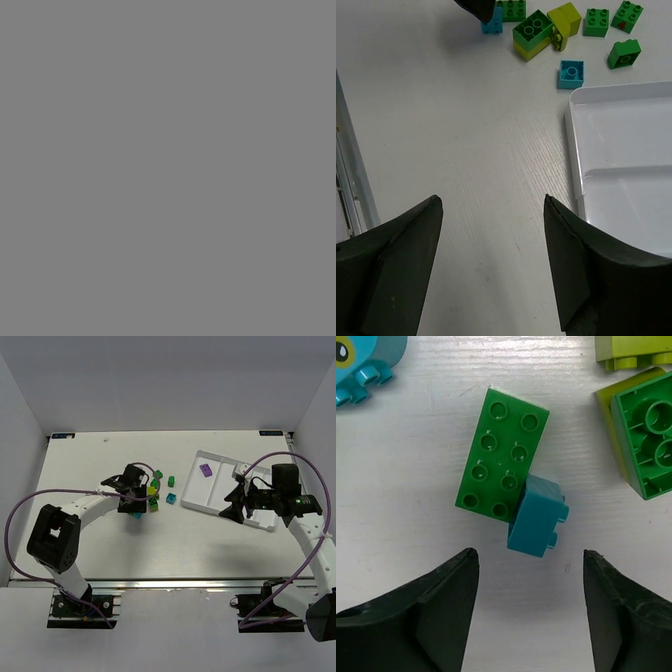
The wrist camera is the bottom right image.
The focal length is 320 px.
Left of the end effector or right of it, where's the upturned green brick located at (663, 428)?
Right, I think.
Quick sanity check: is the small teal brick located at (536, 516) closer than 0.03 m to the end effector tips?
Yes.
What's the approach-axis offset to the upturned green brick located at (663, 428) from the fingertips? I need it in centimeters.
I'd say 3 cm.
